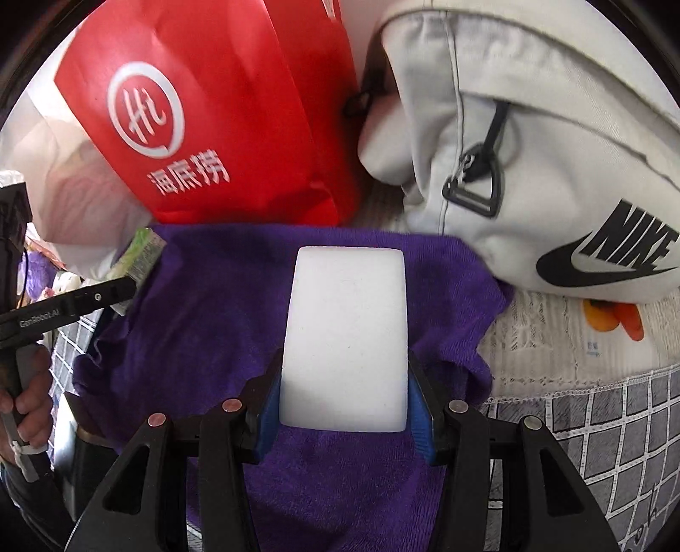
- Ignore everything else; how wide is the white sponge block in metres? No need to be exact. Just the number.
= 0.05
